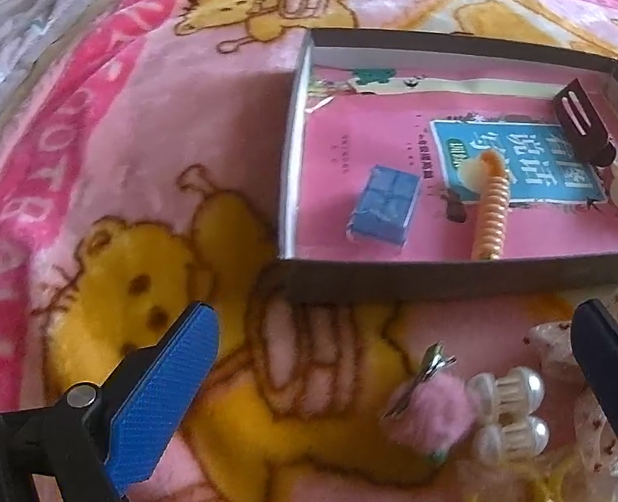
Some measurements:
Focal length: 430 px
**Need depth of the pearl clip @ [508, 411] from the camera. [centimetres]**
Seen from the camera, the pearl clip @ [508, 411] lies at a depth of 16.4 centimetres.

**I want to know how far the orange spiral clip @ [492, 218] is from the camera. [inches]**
In camera coordinates, the orange spiral clip @ [492, 218] has a depth of 9.0 inches.

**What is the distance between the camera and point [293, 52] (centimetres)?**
From the viewpoint of this photo, point [293, 52] is 36.6 centimetres away.

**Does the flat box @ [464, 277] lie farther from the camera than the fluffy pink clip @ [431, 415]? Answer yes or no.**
yes

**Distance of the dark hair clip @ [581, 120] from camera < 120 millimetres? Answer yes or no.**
no

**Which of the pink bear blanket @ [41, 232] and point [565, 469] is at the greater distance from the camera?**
When the pink bear blanket @ [41, 232] and point [565, 469] are compared by camera distance, the farther is the pink bear blanket @ [41, 232].

